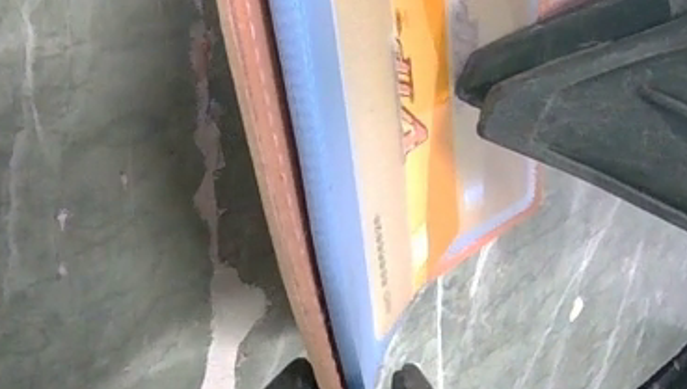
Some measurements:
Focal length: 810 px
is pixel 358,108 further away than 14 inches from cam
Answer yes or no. No.
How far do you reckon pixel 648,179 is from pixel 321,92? My estimate is 3.5 inches.
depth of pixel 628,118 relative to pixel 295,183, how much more 1.7 inches, approximately.
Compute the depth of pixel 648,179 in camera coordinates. It's 7.4 inches away.
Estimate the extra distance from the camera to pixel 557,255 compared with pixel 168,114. by 5.3 inches
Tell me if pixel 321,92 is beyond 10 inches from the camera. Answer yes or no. No.
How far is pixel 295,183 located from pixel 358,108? Straight line: 1.1 inches.
